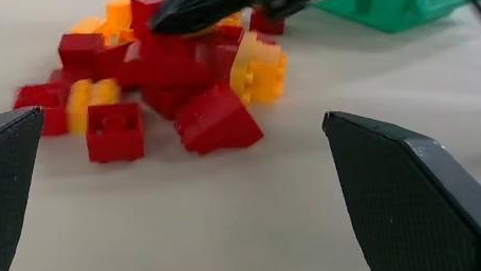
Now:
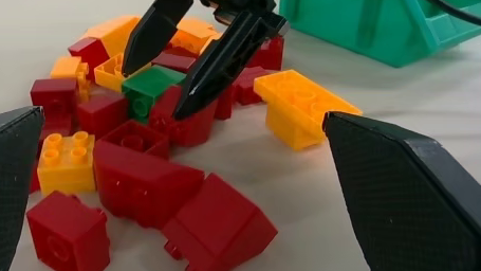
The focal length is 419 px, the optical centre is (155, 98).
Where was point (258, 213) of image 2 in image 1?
moved
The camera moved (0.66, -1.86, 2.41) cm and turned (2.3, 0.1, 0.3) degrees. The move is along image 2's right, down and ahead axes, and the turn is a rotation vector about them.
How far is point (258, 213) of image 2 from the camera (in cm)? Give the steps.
Match in image 1: it moved, so can't triangulate
Depth by eye ~ 17.0 cm
